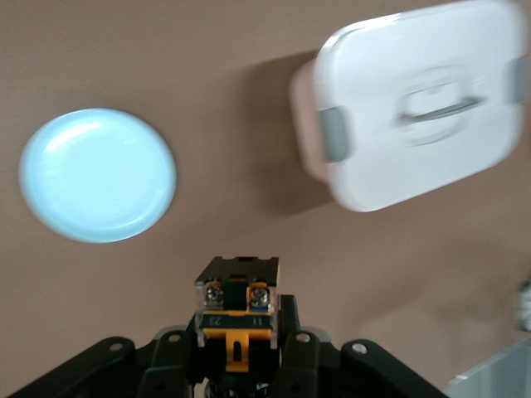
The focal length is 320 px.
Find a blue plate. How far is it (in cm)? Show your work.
Position in the image: (98, 180)
Edge pixels: (97, 109), (97, 241)
Size in the image = 241 - 109 = 132 px
Physical size ≈ 18.5 cm
Distance = focal length × physical size / size in the image = 320 × 18.5 / 132 = 44.8 cm
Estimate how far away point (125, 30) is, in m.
0.42
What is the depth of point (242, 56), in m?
0.48
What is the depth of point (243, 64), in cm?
48.3
